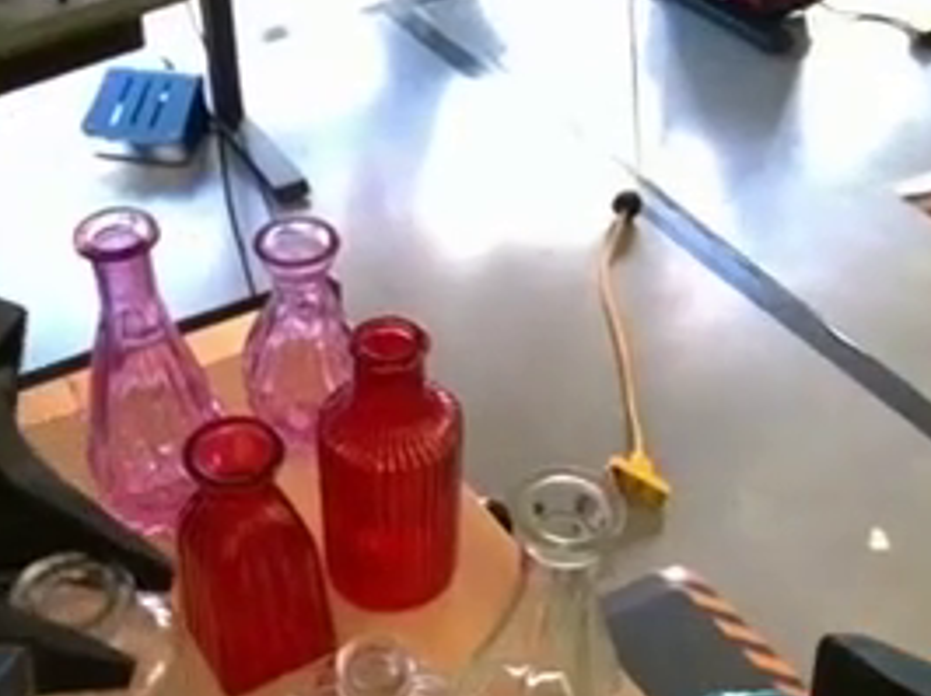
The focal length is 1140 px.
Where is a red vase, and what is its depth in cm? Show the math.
Pixel: (386, 417)
Edges: (320, 465), (460, 465)
Span in pixels = 460 - 320 = 140 px
Real span ≈ 5.5 cm
Depth = focal length · real span / span in pixels = 1140 · 5.5 / 140 = 44.8 cm
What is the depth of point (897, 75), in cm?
281.5
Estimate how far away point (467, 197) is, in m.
2.529
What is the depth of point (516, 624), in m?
0.394
